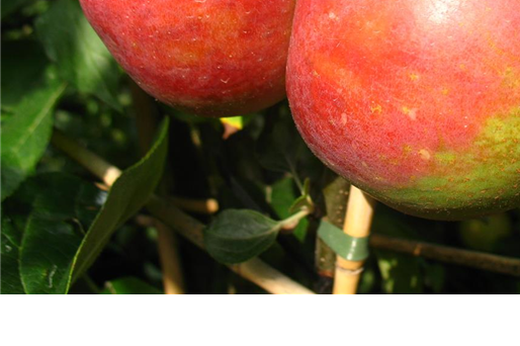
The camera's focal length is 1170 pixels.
Give the depth of point <336, 39> relative to the camera. No need to be exact. Answer: Looks like 10 inches.
From where the camera is, is the tree branch seen at <490, 263> the more distant one compared to the red apple seen at <457, 46>? Answer: yes
What is the depth value of point <20, 121>? No need to be exact. Answer: 13 inches from the camera.
Can you tell if the green plant tie seen at <343, 242> is closer to the camera than point <403, 11>? Answer: no
What is the distance between the camera and the green leaf seen at <123, 201>? No need to be exact. Answer: The green leaf seen at <123, 201> sits about 11 inches away.
